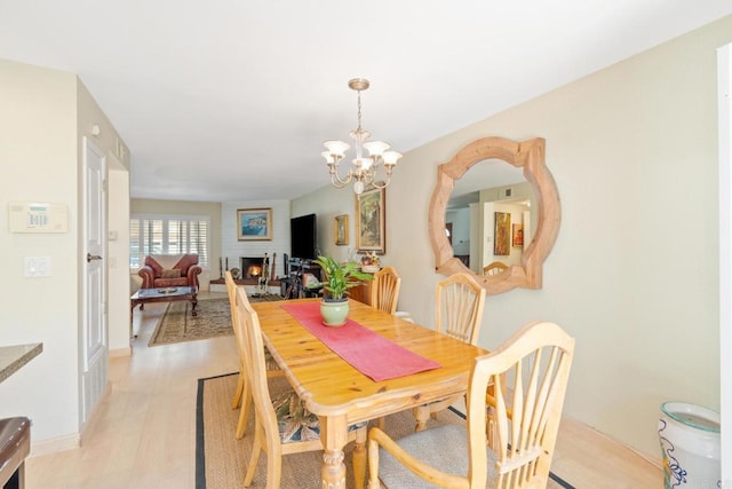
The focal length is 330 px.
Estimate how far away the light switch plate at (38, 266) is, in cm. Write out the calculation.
Edge pixels: (23, 266), (50, 266)
Physical size ≈ 16.2 cm
Size in pixels = 50 - 23 = 27 px
Distance = focal length · physical size / size in pixels = 330 · 16.2 / 27 = 198.0 cm
